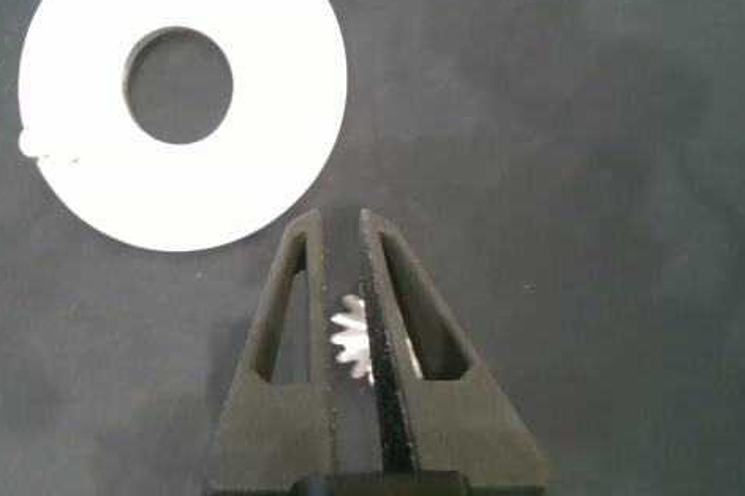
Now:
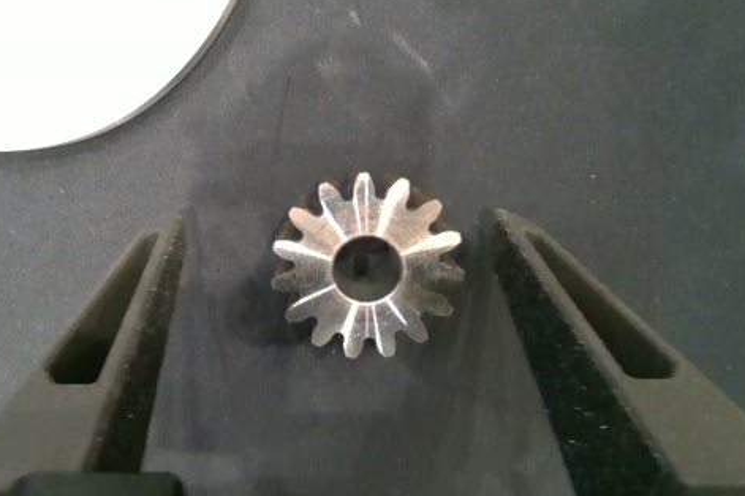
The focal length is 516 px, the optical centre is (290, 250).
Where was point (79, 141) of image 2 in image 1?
[214, 247]
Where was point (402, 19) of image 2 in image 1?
[413, 192]
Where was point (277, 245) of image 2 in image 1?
[335, 318]
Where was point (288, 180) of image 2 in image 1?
[340, 279]
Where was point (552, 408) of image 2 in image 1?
on the gripper
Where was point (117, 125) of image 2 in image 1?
[239, 239]
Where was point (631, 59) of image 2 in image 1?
[545, 222]
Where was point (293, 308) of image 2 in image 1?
[342, 357]
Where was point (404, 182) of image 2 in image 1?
hidden
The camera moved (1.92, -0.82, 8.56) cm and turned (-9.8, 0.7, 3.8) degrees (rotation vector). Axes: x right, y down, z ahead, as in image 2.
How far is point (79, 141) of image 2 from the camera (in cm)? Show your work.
In image 1: (214, 247)
Lens distortion: small
Corrected for the turn = (214, 247) rotated by (9.8, -0.7, -3.8) degrees = (203, 163)
Shift in x = 203 - 79 = 124 px
Pixels from centre = 203 - 290 = -87 px
Depth = (focal length * move right - pixels from centre * move ahead) / shift = (516 * 1.92 - (-87) * 8.56) / 124 = (990.72 - (-744.72)) / 124 = 1735.44 / 124 = 14.0 cm
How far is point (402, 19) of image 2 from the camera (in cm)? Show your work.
In image 1: (413, 192)
Lens distortion: small
Corrected for the turn = (413, 192) rotated by (9.8, -0.7, -3.8) degrees = (403, 92)
Shift in y = 92 - 19 = 73 px
Pixels from centre = 92 - 250 = -158 px
Depth = (focal length * move down - pixels from centre * move ahead) / shift = (516 * (-0.82) - (-158) * 8.56) / 73 = (-423.12 - (-1352.48)) / 73 = 929.36 / 73 = 12.7 cm
